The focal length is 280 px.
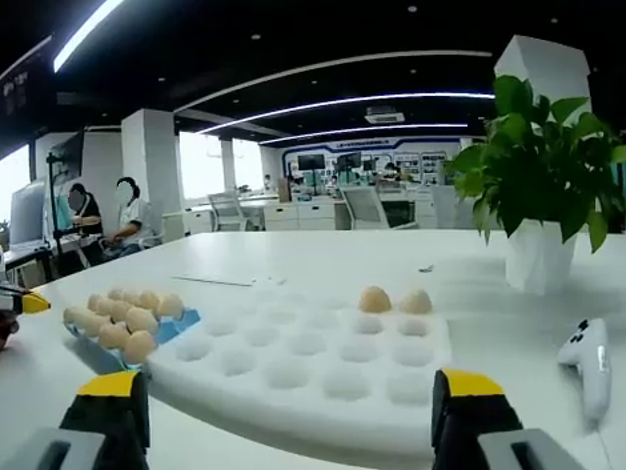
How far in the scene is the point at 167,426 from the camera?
17.4cm

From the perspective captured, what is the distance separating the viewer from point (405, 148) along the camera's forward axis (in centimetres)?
516.1

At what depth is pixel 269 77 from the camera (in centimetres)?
353.7

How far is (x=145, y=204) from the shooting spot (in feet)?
6.940

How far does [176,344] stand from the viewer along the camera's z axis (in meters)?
0.258

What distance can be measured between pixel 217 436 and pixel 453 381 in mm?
189

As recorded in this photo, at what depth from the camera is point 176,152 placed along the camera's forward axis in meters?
4.450

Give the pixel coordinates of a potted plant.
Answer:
(540, 180)

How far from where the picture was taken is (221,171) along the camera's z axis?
5671mm

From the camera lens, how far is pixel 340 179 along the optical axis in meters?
5.482

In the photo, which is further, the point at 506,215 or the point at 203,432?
the point at 506,215

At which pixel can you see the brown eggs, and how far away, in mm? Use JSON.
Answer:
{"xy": [128, 318], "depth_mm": 288}

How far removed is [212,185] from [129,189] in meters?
3.312

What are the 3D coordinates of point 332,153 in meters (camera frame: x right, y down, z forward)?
(0.413, -1.677, 5.630)

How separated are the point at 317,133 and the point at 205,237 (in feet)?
16.162

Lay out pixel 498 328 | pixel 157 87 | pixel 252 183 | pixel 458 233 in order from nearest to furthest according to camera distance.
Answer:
pixel 498 328, pixel 458 233, pixel 157 87, pixel 252 183

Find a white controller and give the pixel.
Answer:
(585, 362)

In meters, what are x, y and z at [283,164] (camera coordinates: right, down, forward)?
(-0.611, -1.477, 5.715)

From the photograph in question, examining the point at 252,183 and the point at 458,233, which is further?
the point at 252,183

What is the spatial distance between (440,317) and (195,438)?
277mm

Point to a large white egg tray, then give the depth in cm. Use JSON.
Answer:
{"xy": [259, 376], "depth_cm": 21.5}
